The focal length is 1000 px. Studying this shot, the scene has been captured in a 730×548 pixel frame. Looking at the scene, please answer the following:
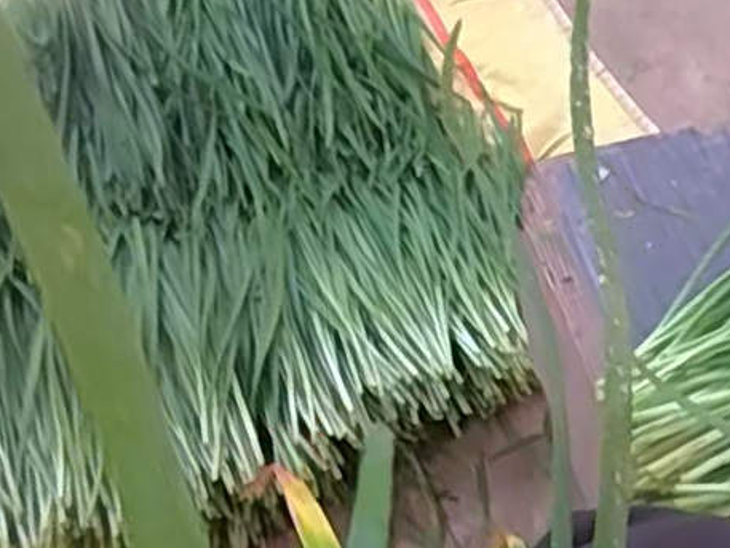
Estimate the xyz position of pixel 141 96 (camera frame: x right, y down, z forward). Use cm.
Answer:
(-22.5, -18.1, 103.4)

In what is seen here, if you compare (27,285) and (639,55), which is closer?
(27,285)

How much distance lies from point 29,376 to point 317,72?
0.42 metres

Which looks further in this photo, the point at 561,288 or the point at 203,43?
the point at 203,43

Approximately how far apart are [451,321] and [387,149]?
0.824 feet

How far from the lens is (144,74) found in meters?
1.05

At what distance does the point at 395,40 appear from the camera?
1142 millimetres

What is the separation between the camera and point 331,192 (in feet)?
3.20

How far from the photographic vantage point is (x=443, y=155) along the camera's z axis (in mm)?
1027

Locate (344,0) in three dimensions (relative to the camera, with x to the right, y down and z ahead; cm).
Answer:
(-2.3, -31.6, 115.4)

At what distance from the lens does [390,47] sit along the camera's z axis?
112.8cm

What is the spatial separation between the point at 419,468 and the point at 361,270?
17.8cm

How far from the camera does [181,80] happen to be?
1.03 m

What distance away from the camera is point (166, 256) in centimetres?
94.3

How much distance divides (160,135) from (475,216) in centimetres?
32.0

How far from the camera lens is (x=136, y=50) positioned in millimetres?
1077

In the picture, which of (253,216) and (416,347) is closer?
(416,347)

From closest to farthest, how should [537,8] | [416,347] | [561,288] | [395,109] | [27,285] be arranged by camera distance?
[561,288] < [416,347] < [27,285] < [395,109] < [537,8]

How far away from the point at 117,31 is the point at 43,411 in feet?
1.59

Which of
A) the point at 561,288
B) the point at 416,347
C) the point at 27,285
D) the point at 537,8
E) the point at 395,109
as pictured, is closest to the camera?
the point at 561,288

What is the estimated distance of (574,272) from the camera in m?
0.63

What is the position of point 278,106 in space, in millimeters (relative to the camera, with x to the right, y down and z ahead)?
(-86, -171, 1023)

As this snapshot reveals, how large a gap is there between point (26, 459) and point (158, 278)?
198mm
